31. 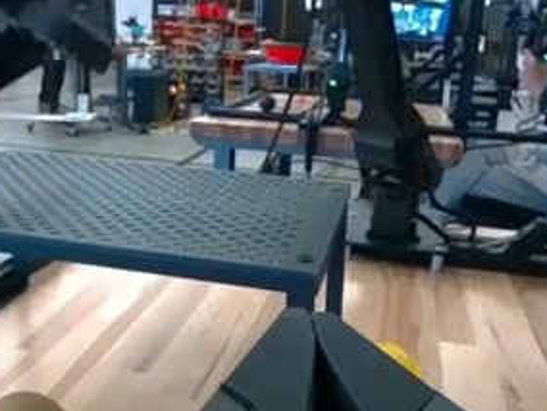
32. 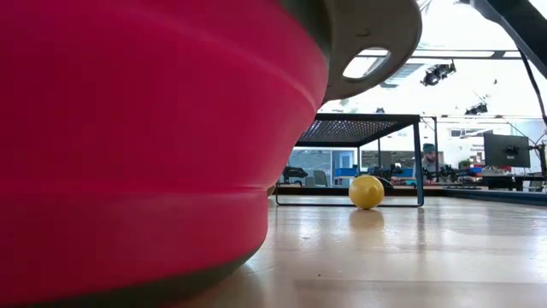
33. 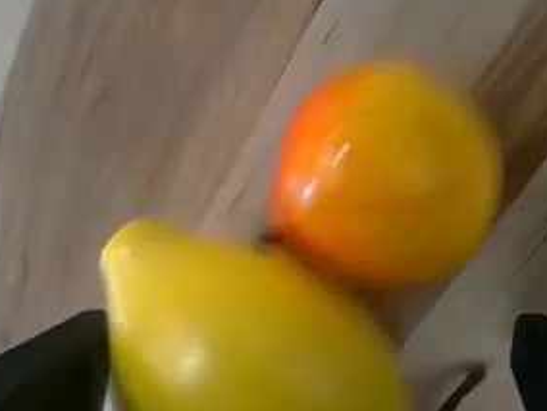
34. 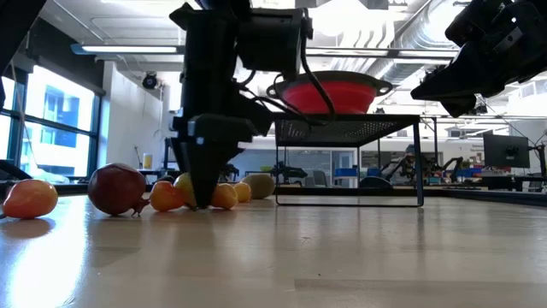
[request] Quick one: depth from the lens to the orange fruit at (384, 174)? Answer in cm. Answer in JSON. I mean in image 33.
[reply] {"result_cm": 8.5}
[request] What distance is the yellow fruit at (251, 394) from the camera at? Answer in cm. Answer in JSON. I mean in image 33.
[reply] {"result_cm": 8.4}
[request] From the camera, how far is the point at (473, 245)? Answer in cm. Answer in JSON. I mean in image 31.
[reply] {"result_cm": 83.8}
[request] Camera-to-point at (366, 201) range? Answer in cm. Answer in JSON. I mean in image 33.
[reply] {"result_cm": 8.5}
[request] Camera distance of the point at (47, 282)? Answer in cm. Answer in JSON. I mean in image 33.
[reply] {"result_cm": 12.8}
